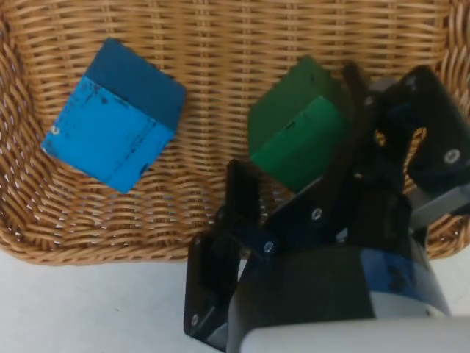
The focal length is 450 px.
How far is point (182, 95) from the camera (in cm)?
24.9
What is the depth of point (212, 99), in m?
0.267
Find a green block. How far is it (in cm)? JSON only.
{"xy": [294, 136], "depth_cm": 22.1}
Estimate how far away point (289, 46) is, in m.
0.247
